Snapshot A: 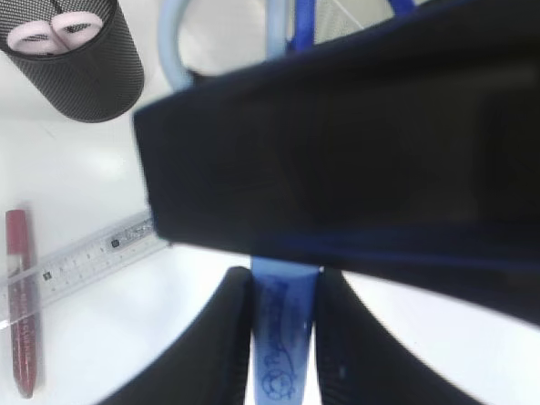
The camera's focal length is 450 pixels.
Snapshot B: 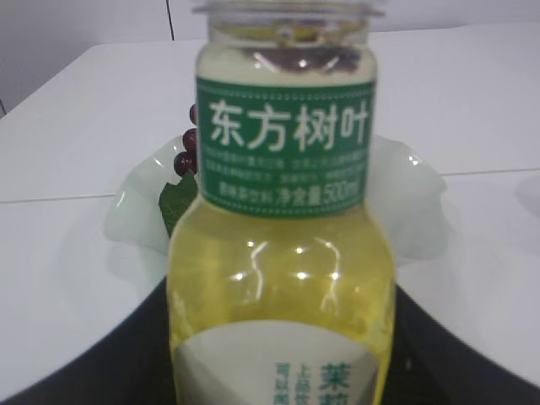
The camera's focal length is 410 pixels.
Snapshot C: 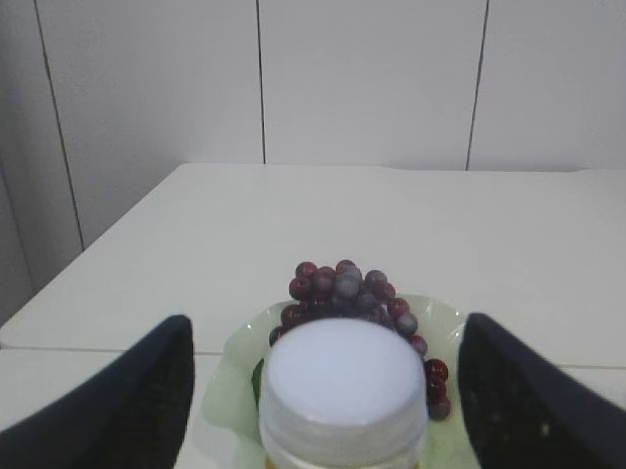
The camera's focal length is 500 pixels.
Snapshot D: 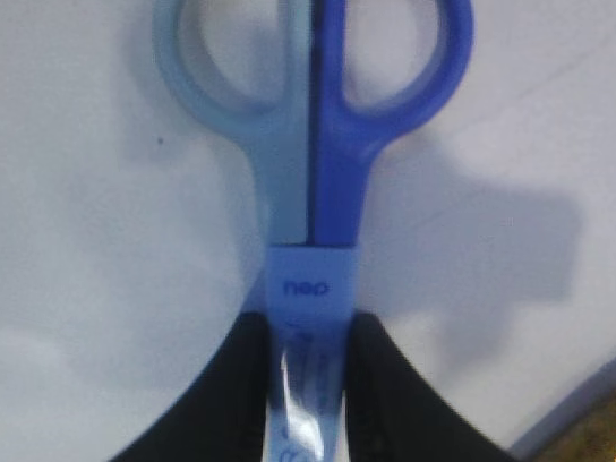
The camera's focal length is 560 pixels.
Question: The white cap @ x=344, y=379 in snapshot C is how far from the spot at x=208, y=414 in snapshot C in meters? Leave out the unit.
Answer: 0.223

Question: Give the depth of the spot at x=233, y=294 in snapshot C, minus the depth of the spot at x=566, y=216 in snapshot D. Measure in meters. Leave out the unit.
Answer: 0.438

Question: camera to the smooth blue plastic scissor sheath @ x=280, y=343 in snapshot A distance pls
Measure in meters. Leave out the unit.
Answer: 0.113

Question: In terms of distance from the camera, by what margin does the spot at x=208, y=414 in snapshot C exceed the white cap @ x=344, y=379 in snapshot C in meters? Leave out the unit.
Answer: 0.196

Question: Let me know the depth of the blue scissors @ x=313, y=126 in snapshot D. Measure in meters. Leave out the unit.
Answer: 0.094

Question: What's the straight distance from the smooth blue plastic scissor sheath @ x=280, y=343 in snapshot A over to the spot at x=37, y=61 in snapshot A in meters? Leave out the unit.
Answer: 0.240

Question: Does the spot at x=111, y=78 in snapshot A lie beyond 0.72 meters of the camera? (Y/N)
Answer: N

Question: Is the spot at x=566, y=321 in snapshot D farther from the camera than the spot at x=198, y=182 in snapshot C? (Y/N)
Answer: N

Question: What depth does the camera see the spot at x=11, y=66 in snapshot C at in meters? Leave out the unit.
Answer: 0.934

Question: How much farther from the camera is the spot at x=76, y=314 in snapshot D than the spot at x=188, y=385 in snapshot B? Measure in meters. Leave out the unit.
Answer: 0.022

